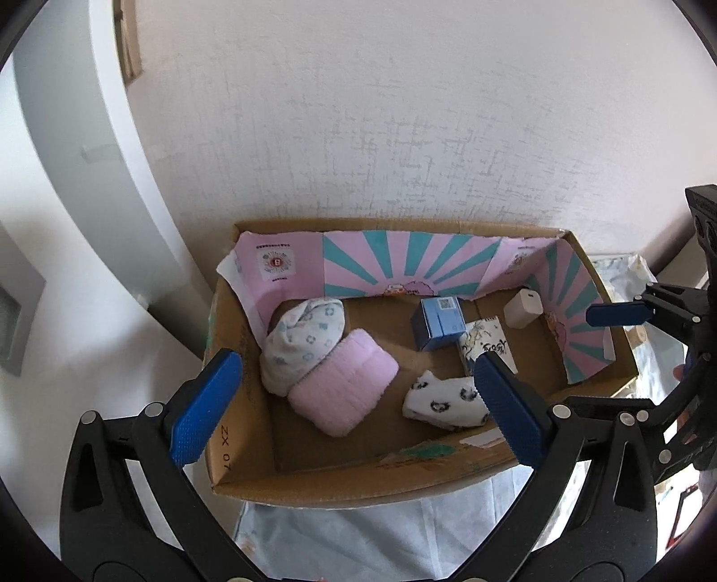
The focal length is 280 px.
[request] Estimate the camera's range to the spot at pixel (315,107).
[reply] 13.9 centimeters
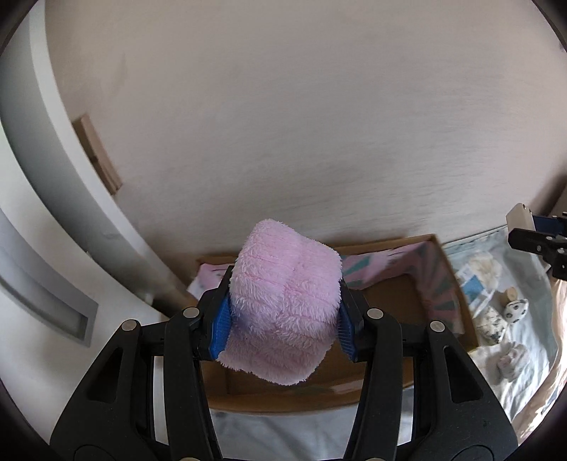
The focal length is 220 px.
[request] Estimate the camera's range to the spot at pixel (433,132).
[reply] 16.1 centimeters
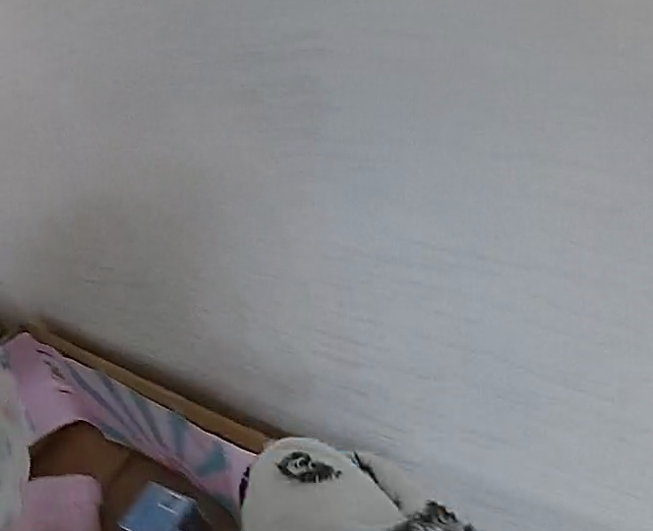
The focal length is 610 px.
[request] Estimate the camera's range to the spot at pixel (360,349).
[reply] 23.3 centimeters
